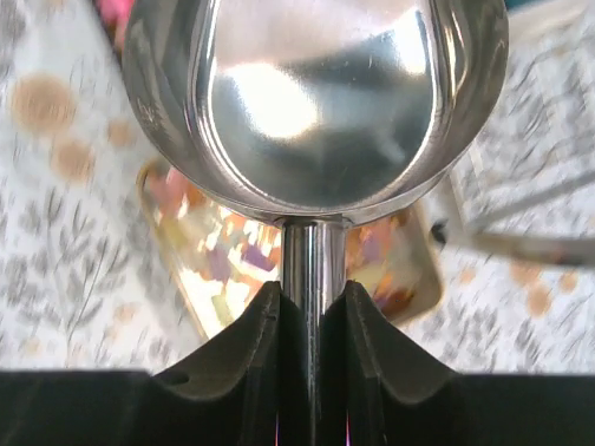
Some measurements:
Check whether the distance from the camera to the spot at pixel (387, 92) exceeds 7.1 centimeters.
yes
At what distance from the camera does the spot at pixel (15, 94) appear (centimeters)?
33.2 centimeters, roughly.
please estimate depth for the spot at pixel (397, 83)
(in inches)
4.6 inches or so.
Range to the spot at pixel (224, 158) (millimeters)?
The depth is 119 millimeters.
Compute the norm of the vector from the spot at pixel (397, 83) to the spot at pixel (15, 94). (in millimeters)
Estimated: 314 millimeters.
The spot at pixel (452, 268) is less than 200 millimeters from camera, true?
no
